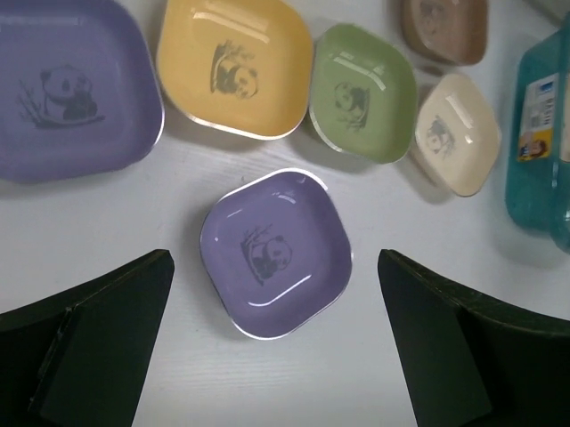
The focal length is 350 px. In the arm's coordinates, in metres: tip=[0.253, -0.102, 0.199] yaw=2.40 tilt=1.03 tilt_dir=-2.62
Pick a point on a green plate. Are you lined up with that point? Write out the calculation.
Green plate: at (362, 108)
Spot straight below the gripper: (188, 248)
Gap right in the picture ≈ 0.200 m
Gap up in the picture ≈ 0.164 m
Picture right, in the arm's axes = (cos(yaw), sin(yaw)) = (cos(2.40), sin(2.40)) = (-0.737, 0.675)
Picture up, in the arm's axes = (-sin(yaw), cos(yaw)) = (-0.675, -0.737)
Move = gap right × picture right + gap up × picture up = 0.200 × (-0.737, 0.675) + 0.164 × (-0.675, -0.737) = (-0.258, 0.014) m
Target = tip + move = (0.253, -0.102) + (-0.258, 0.014) = (-0.005, -0.088) m
Length of the move = √((-0.258)² + 0.014²) = 0.258 m
Lined up (within 0.02 m)? 0.258 ≥ 0.02, so no
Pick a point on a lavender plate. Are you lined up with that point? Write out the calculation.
Lavender plate: at (276, 246)
Spot straight below the gripper: (188, 248)
Gap right in the picture ≈ 0.088 m
Gap up in the picture ≈ 0.000 m
Picture right, in the arm's axes = (cos(yaw), sin(yaw)) = (cos(2.40), sin(2.40)) = (-0.737, 0.675)
Picture up, in the arm's axes = (-sin(yaw), cos(yaw)) = (-0.675, -0.737)
Move = gap right × picture right + gap up × picture up = 0.088 × (-0.737, 0.675) + 0.000 × (-0.675, -0.737) = (-0.065, 0.059) m
Target = tip + move = (0.253, -0.102) + (-0.065, 0.059) = (0.188, -0.043) m
Length of the move = √((-0.065)² + 0.059²) = 0.088 m
Lined up (within 0.02 m)? 0.088 ≥ 0.02, so no
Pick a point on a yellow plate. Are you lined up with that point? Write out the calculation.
Yellow plate: at (234, 61)
Spot straight below the gripper: (188, 248)
Gap right in the picture ≈ 0.040 m
Gap up in the picture ≈ 0.183 m
Picture right, in the arm's axes = (cos(yaw), sin(yaw)) = (cos(2.40), sin(2.40)) = (-0.737, 0.675)
Picture up, in the arm's axes = (-sin(yaw), cos(yaw)) = (-0.675, -0.737)
Move = gap right × picture right + gap up × picture up = 0.040 × (-0.737, 0.675) + 0.183 × (-0.675, -0.737) = (-0.153, -0.108) m
Target = tip + move = (0.253, -0.102) + (-0.153, -0.108) = (0.100, -0.210) m
Length of the move = √((-0.153)² + (-0.108)²) = 0.187 m
Lined up (within 0.02 m)? 0.187 ≥ 0.02, so no
